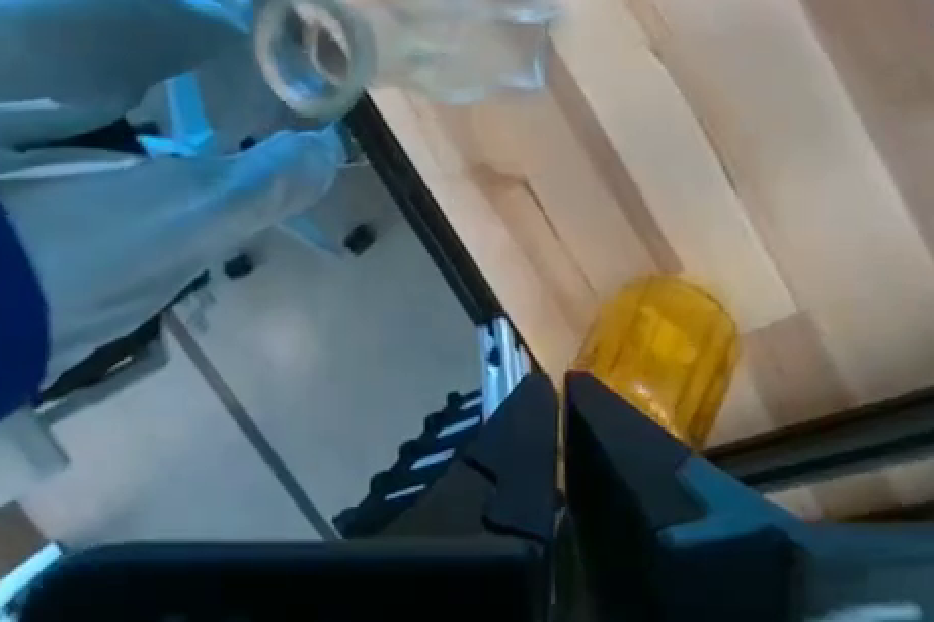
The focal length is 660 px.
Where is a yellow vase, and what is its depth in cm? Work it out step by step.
Location: (657, 351)
Endpoints: (607, 307), (726, 387)
Span in the image = √((726 − 607)² + (387 − 307)²) = 143 px
True span ≈ 6.1 cm
Depth = focal length × true span / span in the image = 660 × 6.1 / 143 = 28.2 cm
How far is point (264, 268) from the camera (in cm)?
161.1
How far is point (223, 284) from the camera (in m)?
1.697
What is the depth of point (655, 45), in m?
0.266
